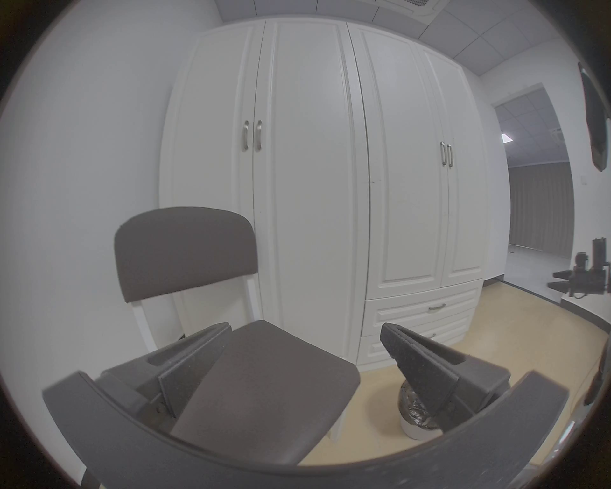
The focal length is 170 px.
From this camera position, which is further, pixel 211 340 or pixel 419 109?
pixel 419 109

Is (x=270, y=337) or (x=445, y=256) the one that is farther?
(x=445, y=256)

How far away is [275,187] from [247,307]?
0.445m

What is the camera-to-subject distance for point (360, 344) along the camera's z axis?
0.645m

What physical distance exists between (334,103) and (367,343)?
3.223ft

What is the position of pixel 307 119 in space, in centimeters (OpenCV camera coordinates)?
(0.9, -43.3, 48.4)

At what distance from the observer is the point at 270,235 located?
547 millimetres

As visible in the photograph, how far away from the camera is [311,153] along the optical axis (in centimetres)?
50.7

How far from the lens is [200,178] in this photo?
1.637ft

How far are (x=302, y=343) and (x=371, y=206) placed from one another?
1.606 ft

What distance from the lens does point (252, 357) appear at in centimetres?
34.6

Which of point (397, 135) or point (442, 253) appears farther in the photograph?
point (442, 253)

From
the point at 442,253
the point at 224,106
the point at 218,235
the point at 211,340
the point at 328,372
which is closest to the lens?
the point at 211,340

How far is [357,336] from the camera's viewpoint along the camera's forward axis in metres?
0.636

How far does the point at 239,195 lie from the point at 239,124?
258 millimetres

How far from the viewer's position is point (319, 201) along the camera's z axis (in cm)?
53.7

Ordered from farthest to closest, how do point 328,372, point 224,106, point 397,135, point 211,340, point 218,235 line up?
point 397,135 > point 224,106 > point 218,235 > point 328,372 > point 211,340

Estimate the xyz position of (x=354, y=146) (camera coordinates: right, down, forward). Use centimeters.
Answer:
(16.9, -34.1, 51.0)

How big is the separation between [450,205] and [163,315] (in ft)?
4.704

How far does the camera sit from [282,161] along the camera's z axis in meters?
0.507

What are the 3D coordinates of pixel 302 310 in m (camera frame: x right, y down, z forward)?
(-0.012, 0.249, 0.600)

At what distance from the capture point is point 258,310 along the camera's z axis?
531 millimetres

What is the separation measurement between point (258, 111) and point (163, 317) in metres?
0.989
